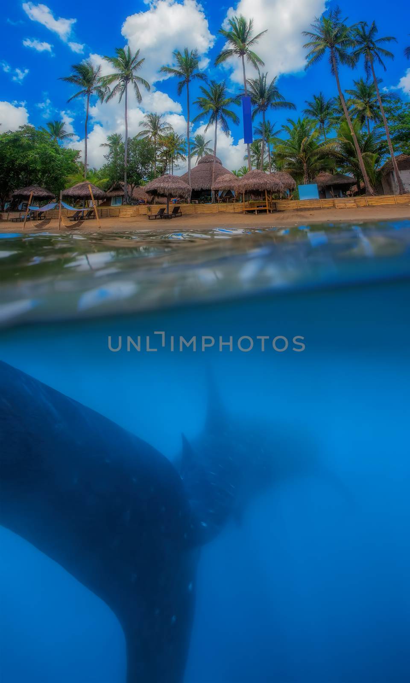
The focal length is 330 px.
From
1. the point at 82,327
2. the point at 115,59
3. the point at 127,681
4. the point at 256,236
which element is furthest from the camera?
the point at 115,59

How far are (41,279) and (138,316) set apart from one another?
4.89 ft

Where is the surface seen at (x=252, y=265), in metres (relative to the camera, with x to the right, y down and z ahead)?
(0.74, -1.19, 5.11)

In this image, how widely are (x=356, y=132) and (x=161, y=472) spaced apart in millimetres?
33415

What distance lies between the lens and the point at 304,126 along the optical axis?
26.8 m

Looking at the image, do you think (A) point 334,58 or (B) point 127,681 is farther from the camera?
(A) point 334,58

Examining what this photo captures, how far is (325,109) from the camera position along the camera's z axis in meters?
34.5

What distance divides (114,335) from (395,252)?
4564 millimetres

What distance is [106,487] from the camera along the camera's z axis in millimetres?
1966

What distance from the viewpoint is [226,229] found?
13695mm

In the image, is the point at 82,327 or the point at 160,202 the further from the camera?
the point at 160,202

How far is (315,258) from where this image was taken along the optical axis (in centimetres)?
530

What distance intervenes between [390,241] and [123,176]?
3494 centimetres

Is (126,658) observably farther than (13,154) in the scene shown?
No

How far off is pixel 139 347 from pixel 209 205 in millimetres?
21043

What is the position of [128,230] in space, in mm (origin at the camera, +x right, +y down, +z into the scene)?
(-3674, -5311, 15695)

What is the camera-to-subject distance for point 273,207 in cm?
2200

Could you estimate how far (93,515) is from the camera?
6.06 feet

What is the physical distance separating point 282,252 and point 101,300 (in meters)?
3.20

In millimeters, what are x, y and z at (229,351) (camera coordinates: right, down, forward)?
(393, 165, 5156)

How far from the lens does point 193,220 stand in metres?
20.7

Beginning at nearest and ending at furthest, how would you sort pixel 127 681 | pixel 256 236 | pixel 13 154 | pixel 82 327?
pixel 127 681 → pixel 82 327 → pixel 256 236 → pixel 13 154

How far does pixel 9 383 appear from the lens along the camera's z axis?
1721mm
